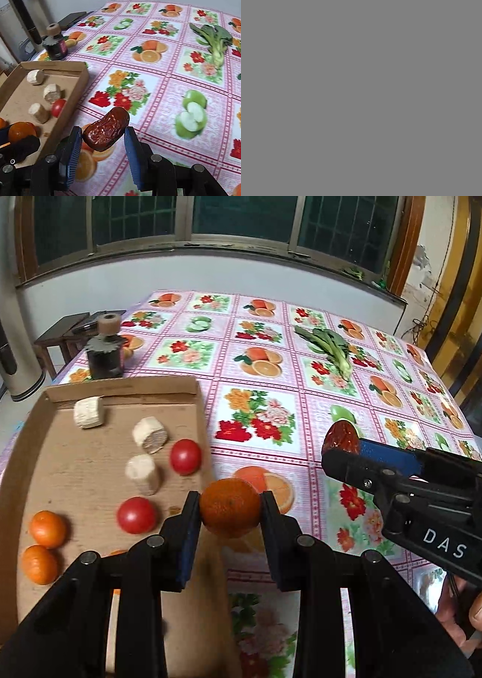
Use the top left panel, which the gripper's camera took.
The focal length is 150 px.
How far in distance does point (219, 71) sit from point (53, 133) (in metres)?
0.317

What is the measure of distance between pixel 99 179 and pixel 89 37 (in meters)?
0.376

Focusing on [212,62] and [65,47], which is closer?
[212,62]

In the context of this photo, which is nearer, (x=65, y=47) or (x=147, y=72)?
(x=147, y=72)

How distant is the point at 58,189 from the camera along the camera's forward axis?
0.063 metres

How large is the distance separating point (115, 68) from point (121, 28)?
0.184 metres

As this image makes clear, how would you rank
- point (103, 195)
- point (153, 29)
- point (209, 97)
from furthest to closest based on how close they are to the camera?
point (153, 29) → point (209, 97) → point (103, 195)

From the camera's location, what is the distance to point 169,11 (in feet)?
1.389

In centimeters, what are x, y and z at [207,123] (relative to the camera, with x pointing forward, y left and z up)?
(19.1, -13.0, -3.9)

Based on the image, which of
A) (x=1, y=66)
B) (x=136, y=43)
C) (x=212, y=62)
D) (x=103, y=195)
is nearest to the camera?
(x=103, y=195)

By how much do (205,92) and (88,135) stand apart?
20.6 centimetres

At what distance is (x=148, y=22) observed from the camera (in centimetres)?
40.7

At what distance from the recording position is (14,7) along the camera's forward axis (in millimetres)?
1182

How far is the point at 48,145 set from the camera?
0.588 feet

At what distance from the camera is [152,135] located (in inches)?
7.86

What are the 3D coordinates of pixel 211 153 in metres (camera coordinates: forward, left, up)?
(0.164, -0.127, -0.075)

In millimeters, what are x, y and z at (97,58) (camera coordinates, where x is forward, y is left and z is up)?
(332, 53, 92)

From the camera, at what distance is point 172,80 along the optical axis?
25.1cm

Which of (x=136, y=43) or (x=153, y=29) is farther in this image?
(x=153, y=29)

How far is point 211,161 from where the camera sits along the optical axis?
0.518ft

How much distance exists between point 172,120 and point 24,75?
36.0cm

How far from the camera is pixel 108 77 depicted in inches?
11.23

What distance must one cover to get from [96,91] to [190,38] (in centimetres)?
27.1
